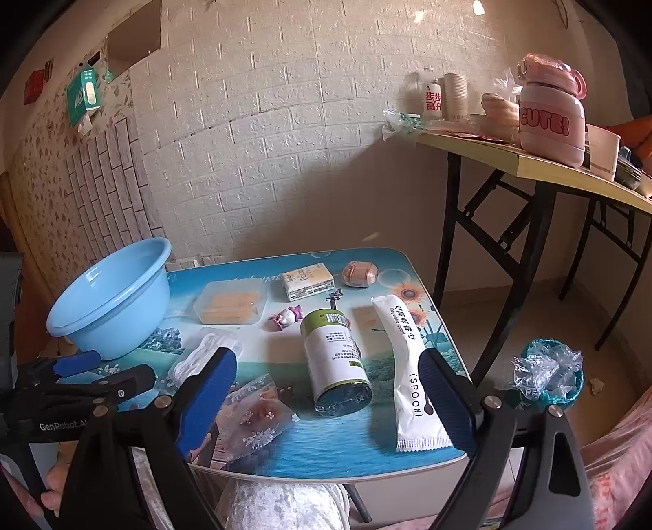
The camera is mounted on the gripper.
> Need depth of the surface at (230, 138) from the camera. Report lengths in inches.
26.2 in
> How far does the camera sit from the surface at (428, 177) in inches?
28.9 in
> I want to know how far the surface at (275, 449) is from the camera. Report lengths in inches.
6.5 in
